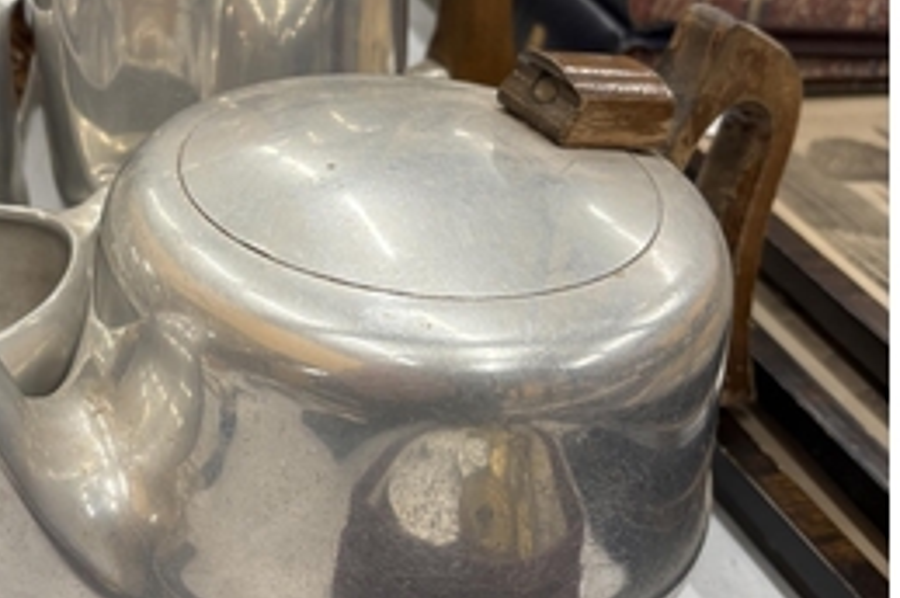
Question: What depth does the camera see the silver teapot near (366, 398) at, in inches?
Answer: approximately 19.7 inches

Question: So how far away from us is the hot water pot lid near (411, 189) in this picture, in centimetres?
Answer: approximately 53.1 centimetres

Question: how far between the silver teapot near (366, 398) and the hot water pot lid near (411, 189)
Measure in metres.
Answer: approximately 0.058 metres

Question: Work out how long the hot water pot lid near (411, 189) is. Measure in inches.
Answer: approximately 4.7 inches

